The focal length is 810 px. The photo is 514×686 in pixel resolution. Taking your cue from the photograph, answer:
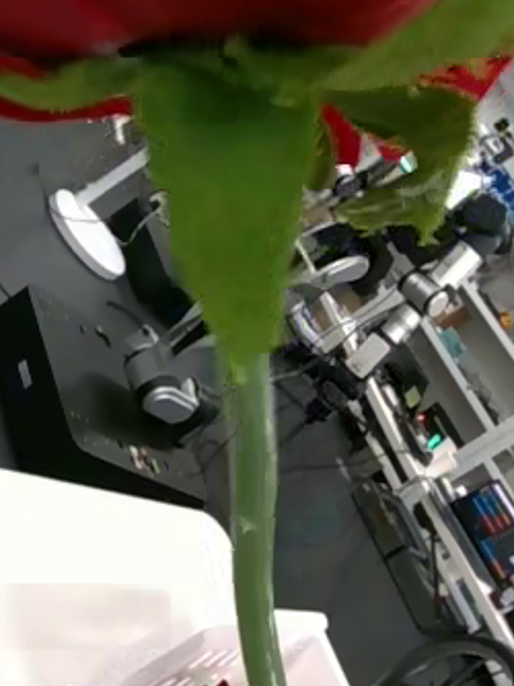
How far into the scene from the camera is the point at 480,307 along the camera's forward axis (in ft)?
18.816

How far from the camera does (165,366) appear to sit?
2.571 metres

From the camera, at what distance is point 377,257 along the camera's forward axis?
2406 millimetres

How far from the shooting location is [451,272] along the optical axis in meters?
2.148

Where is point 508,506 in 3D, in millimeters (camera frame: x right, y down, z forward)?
(974, 633, 3061)

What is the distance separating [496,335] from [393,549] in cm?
196.2

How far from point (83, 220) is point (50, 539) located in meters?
3.173

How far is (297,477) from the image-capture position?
417.6cm

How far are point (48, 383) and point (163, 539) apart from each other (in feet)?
4.859

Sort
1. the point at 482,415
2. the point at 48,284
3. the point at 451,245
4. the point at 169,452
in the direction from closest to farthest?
1. the point at 451,245
2. the point at 169,452
3. the point at 48,284
4. the point at 482,415

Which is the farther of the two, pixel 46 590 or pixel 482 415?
pixel 482 415

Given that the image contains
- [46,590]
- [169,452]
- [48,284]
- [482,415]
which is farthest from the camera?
[482,415]

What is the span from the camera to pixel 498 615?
2.775 meters

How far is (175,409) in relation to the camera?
2.596 m

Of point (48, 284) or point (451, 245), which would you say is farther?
point (48, 284)

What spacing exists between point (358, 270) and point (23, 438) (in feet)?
3.432

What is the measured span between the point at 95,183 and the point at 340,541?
2178mm

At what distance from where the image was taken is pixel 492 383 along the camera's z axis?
18.405 ft

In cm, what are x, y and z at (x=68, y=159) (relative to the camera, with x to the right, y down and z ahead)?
(-96.1, -95.2, 422.7)

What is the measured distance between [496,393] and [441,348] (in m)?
0.513

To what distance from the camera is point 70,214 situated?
11.904ft

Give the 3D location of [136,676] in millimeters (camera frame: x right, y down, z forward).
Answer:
(-88, 248, 613)
